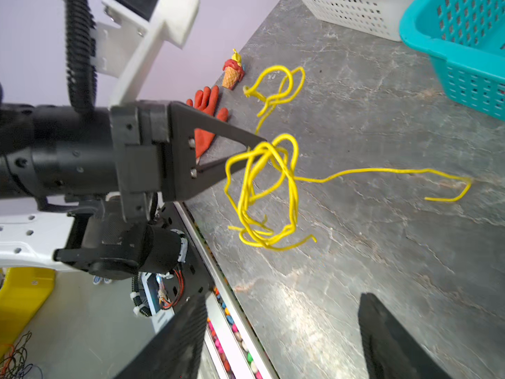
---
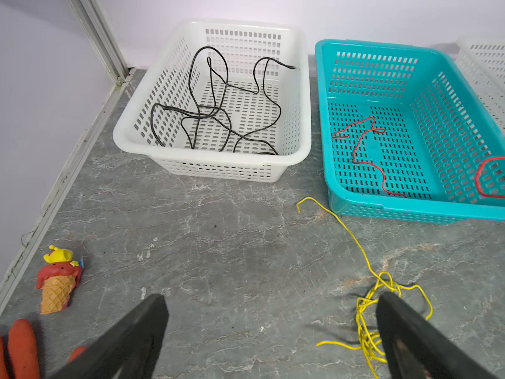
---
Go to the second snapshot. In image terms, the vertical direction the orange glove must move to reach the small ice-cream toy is up.
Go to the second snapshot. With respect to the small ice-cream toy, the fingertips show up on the right side of the frame.
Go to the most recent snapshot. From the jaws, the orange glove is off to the left as seen in the photo.
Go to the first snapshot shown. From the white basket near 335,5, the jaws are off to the left as seen in the photo.
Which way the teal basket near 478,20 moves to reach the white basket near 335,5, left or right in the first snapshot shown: left.
